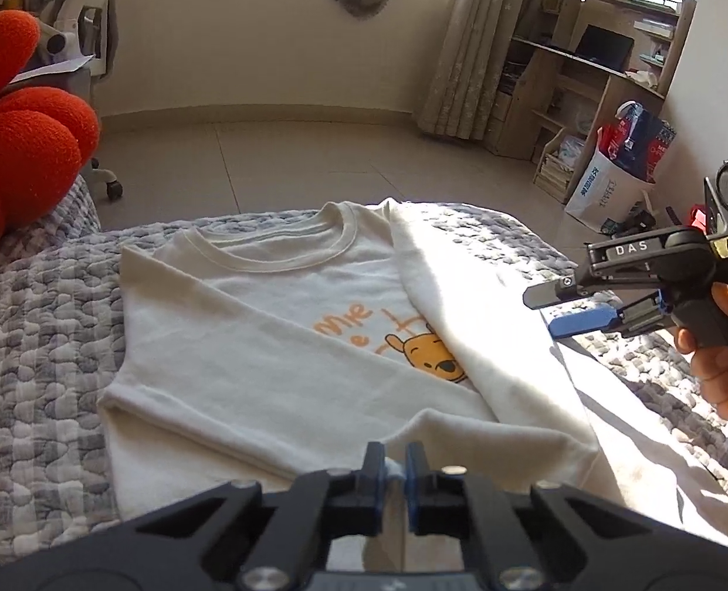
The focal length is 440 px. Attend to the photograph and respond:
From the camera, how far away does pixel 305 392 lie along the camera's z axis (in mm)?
253

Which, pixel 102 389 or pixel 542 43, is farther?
pixel 542 43

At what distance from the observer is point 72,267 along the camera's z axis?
0.317 meters

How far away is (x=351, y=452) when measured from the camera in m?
0.223

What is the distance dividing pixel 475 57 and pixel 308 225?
6.825 ft

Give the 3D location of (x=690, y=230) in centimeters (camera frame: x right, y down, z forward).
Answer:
(19.6, -4.6, 21.1)

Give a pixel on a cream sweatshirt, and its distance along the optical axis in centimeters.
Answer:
[258, 357], 27.0 centimeters

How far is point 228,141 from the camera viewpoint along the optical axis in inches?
70.90

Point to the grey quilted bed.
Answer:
(6,345)

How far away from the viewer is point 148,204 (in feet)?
4.192

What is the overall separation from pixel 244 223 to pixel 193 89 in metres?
1.898

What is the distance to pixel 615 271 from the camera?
242 mm

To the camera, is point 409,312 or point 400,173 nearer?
point 409,312

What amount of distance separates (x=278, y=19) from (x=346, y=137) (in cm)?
72.1

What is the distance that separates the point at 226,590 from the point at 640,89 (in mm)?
2155

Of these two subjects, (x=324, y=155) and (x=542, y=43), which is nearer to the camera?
(x=324, y=155)

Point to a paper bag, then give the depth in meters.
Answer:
(603, 193), 1.646 meters

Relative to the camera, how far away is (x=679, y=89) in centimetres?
144.8

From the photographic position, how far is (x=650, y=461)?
0.803 feet

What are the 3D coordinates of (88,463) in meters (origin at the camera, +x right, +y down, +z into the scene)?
(-0.157, 0.088, 0.198)
